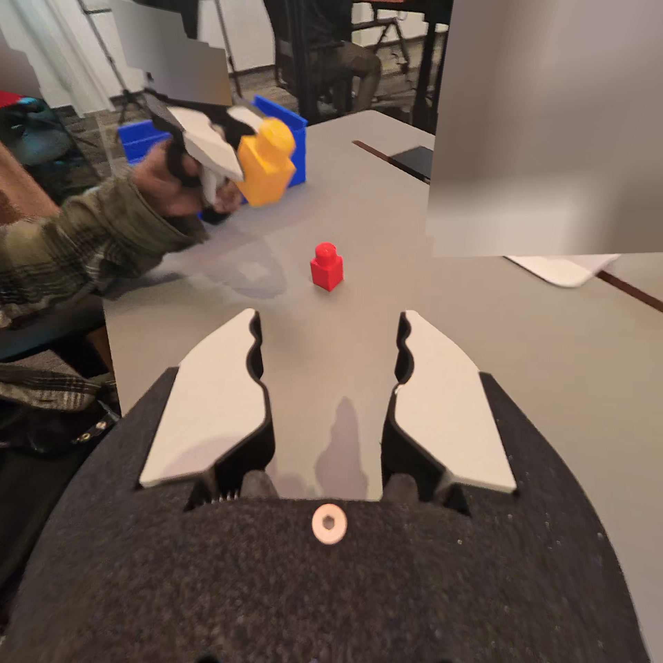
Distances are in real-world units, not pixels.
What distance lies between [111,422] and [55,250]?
0.21 metres

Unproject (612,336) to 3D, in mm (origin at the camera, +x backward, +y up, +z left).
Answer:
(-316, -6, -319)

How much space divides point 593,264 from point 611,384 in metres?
0.19

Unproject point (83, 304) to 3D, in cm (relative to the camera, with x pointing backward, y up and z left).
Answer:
(-45.3, 4.5, 40.5)

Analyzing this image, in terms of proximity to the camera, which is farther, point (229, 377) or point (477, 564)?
point (229, 377)

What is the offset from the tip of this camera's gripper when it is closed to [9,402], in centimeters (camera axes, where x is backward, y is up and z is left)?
(-14.5, -8.3, 33.4)

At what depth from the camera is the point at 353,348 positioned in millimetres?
323

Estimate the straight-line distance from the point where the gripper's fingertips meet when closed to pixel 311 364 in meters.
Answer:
0.18

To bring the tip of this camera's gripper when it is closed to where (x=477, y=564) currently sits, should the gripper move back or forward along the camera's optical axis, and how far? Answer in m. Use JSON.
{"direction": "back", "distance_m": 0.099}

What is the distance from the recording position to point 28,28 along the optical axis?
2858 mm

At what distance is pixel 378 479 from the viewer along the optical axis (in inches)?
9.52

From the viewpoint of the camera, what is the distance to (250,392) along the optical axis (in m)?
0.08

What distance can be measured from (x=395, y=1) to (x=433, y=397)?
8.870 ft

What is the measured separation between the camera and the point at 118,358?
12.99 inches

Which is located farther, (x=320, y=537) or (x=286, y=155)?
(x=286, y=155)

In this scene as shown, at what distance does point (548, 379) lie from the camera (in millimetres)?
289

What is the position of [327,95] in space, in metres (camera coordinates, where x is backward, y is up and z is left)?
(-2.266, 1.920, 0.030)

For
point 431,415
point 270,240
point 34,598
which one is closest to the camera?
point 34,598

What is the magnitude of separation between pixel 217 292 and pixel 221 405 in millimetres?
345

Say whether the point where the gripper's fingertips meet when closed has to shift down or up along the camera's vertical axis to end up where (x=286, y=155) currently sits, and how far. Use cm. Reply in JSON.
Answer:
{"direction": "up", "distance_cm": 12.4}

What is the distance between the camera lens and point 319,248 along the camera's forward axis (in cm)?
34.4

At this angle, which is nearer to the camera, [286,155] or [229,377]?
[229,377]

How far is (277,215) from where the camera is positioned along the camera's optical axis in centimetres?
49.8

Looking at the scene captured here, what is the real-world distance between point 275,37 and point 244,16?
2554mm

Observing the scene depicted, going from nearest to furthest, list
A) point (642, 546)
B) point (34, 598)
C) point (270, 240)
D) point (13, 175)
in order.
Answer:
point (34, 598)
point (642, 546)
point (270, 240)
point (13, 175)

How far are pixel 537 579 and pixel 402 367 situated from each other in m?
0.07

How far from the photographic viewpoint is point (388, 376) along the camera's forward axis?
0.30 meters
